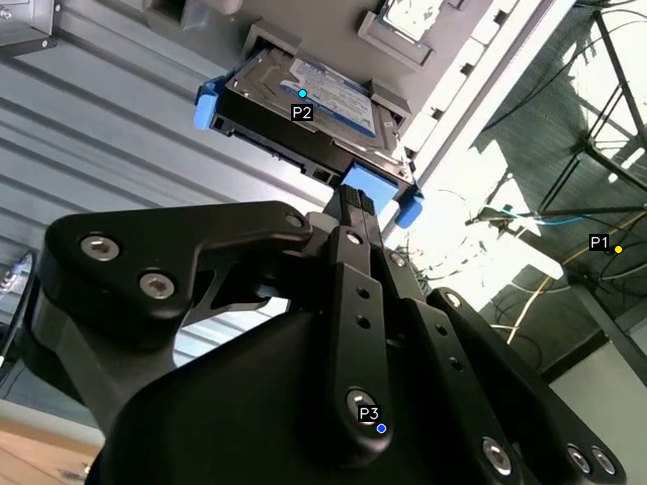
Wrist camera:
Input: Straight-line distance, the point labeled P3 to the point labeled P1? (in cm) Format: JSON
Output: {"estimate_cm": 162}
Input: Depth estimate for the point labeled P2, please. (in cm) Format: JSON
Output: {"estimate_cm": 22}
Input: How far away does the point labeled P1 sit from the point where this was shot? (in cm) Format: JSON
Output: {"estimate_cm": 134}
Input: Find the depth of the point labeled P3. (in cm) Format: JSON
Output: {"estimate_cm": 6}
